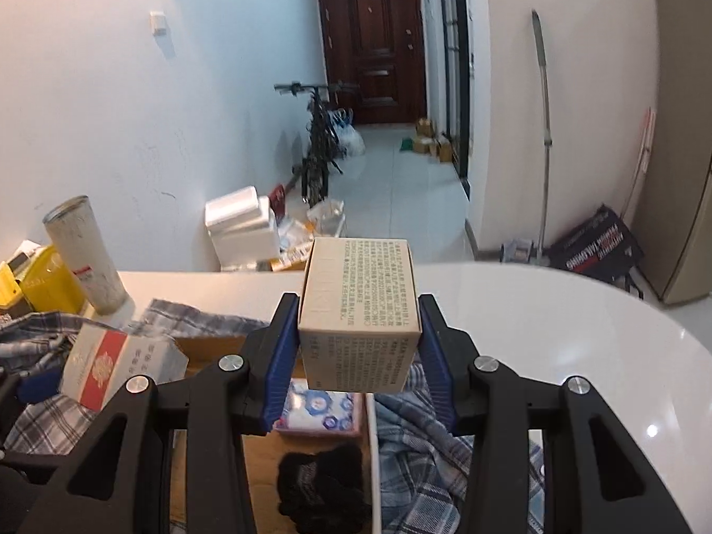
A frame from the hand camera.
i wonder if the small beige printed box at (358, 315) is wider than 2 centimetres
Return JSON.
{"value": true}

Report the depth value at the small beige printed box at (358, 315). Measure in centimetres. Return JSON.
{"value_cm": 10.5}

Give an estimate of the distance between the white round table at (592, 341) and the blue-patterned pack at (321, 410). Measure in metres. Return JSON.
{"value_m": 0.296}

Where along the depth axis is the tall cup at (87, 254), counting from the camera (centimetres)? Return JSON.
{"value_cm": 32.7}

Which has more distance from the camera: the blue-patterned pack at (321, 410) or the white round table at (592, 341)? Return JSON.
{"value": "white round table"}

